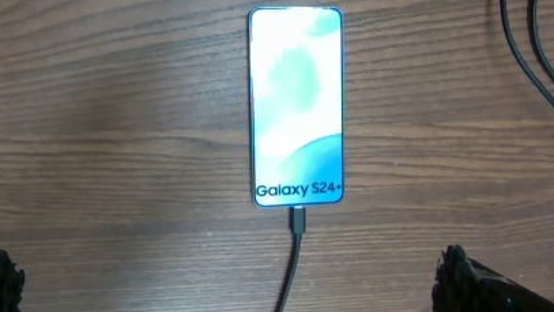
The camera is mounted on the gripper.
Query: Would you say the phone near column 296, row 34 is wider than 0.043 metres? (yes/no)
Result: Yes
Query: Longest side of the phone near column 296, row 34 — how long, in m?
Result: 0.156 metres
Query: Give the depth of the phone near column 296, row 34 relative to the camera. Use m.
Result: 0.346 metres
